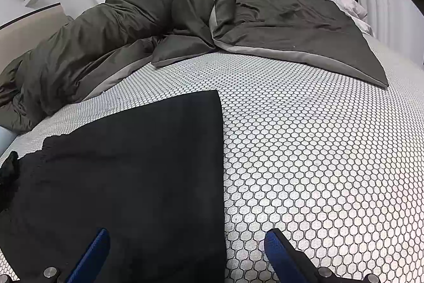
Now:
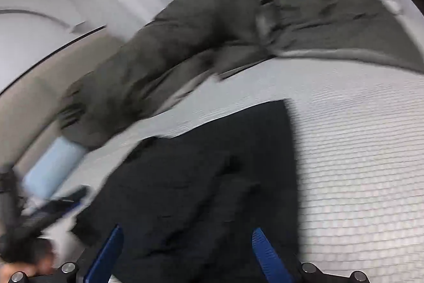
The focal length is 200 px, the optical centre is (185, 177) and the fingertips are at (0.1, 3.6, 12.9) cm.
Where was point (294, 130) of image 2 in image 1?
[225, 122]
